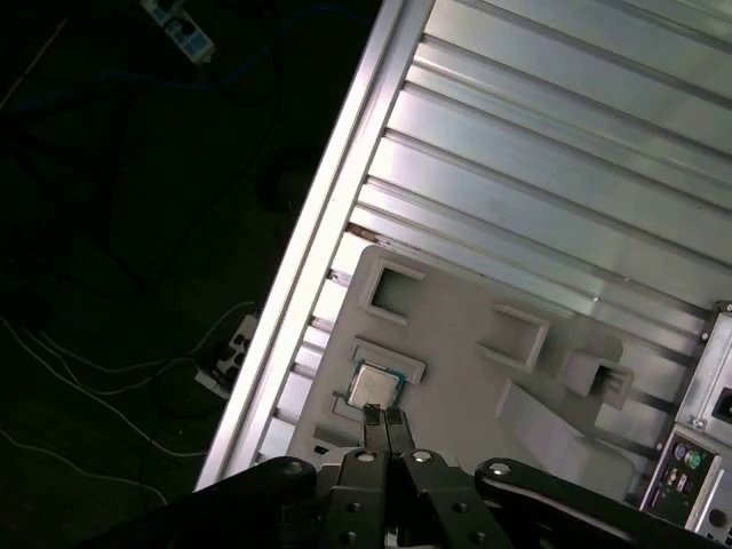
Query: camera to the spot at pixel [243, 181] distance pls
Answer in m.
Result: The spot at pixel [243, 181] sits about 1.179 m away.
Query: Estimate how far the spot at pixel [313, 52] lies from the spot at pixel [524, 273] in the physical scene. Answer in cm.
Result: Somewhere around 103.5 cm.
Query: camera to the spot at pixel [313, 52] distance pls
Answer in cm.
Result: The camera is 116.7 cm from the spot at pixel [313, 52].
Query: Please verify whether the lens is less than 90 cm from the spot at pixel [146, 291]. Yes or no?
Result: No
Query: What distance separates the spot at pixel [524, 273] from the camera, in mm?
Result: Looks like 357 mm.
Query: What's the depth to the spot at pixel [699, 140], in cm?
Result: Somewhere near 35.1 cm.
